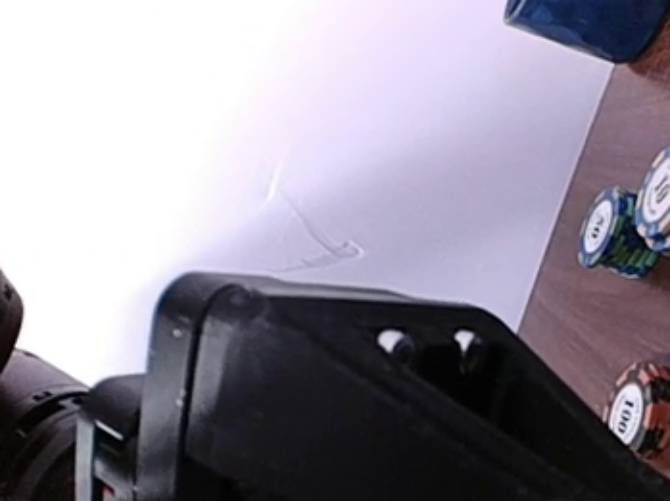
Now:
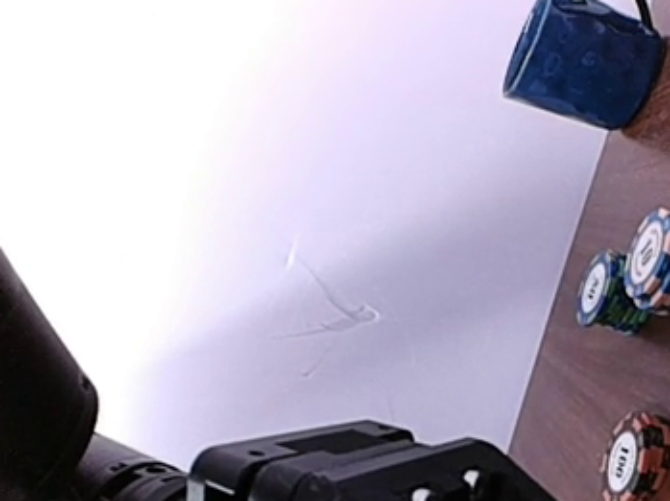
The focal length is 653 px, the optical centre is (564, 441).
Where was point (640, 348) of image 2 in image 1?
[646, 293]
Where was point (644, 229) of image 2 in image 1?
[659, 164]
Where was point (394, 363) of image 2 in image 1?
hidden
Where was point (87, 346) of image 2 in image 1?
[57, 284]
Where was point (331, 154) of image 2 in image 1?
[317, 82]
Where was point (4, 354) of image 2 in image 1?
out of view
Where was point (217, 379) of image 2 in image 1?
hidden
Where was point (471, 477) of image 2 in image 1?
moved
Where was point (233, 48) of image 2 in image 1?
out of view
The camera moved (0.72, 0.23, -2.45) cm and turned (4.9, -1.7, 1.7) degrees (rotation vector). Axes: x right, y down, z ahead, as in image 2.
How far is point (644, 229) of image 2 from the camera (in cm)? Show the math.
Same point in image 1: (659, 164)
Lens distortion: too large to triangulate
Estimated depth ≈ 27.1 cm
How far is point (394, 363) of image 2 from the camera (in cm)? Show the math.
Same point in image 1: hidden, so can't triangulate
Estimated depth ≈ 54.1 cm
